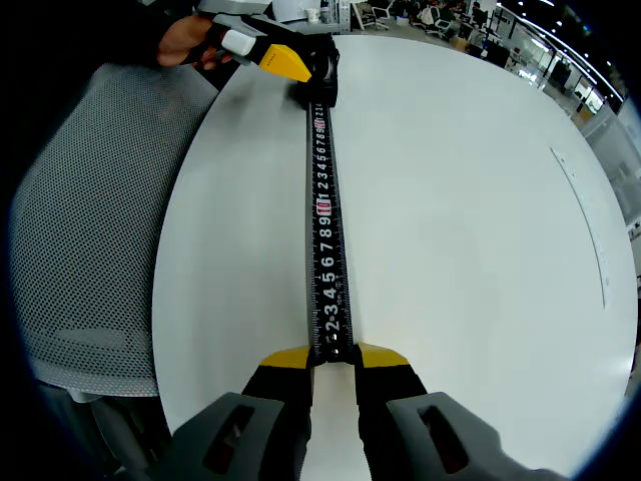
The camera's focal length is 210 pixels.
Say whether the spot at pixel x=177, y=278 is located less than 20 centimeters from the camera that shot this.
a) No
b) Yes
b
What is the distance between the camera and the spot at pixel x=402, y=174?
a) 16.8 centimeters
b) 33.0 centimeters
a
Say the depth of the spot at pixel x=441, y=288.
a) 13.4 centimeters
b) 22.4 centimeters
a
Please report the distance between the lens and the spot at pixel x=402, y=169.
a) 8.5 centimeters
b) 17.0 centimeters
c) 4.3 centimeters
b
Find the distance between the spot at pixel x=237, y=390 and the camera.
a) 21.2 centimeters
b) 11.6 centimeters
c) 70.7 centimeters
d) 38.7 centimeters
b
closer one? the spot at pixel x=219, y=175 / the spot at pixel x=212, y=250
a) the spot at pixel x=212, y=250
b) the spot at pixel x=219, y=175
a
